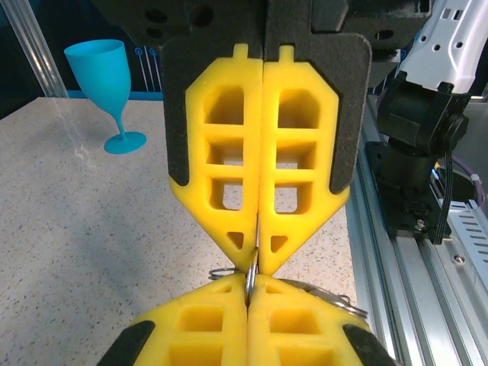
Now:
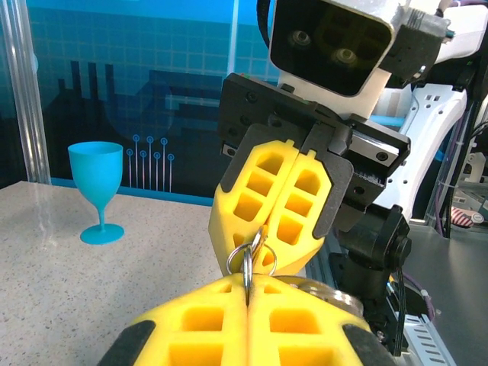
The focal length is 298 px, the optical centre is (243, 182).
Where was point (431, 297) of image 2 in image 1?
[481, 182]
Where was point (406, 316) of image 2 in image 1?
[451, 202]
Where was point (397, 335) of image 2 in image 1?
[439, 224]
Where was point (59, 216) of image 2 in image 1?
[81, 129]
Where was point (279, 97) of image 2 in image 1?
moved
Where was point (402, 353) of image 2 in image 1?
[444, 240]
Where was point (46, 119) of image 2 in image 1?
[41, 23]
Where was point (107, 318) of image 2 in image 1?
[140, 222]
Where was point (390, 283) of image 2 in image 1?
[434, 169]
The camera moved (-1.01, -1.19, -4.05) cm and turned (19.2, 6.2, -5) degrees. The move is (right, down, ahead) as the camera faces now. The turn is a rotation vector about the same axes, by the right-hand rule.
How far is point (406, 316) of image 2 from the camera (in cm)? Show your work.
Match in image 1: (451, 202)
Lens distortion: small
With the camera's turn undone = (451, 202) rotated by (-19.2, -6.2, 5) degrees = (415, 321)
Disparity in x = 415 − 406 = 9 px, too small to triangulate
Estimated depth ≈ 41.8 cm
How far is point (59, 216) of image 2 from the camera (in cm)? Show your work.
Match in image 1: (81, 129)
Lens distortion: small
With the camera's turn undone = (81, 129) rotated by (-19.2, -6.2, 5) degrees = (40, 213)
Disparity in x = 40 − 59 = -19 px
Pixels from centre = 40 − 243 = -203 px
Depth = (focal length × move right − pixels from centre × move ahead) ÷ disparity = (298 × (-1.01) − (-203) × (-4.05)) ÷ (-19) = (-300.98 − 822.15) ÷ (-19) = -1123.13 ÷ (-19) = 59.1 cm
